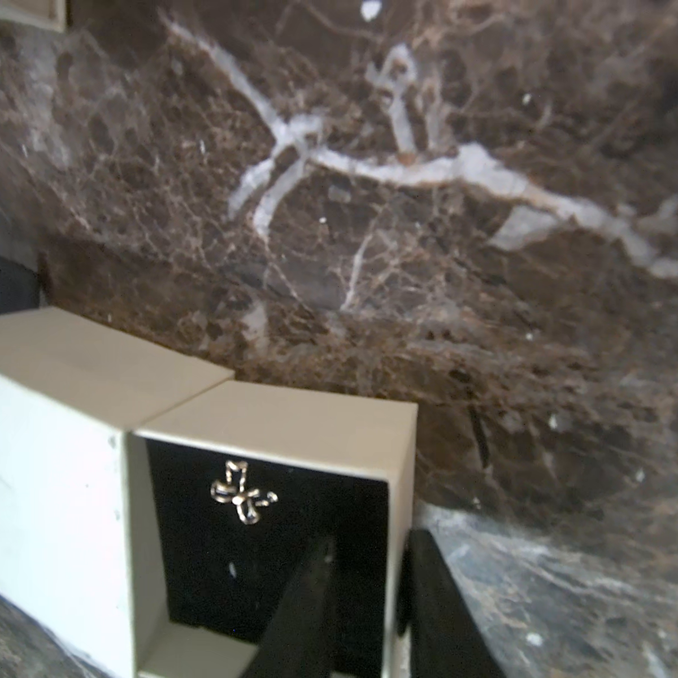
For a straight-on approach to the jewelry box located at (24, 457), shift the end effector 90 mm to the left and 18 mm up.
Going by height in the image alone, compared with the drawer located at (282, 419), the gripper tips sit lower.
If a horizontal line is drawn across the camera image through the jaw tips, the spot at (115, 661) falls below it.
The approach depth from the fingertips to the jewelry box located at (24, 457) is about 11 mm.
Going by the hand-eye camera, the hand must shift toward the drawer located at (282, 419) up.
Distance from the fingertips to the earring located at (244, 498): 36 mm.
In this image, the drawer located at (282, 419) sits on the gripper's left.
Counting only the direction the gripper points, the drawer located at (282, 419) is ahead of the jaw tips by 11 mm.
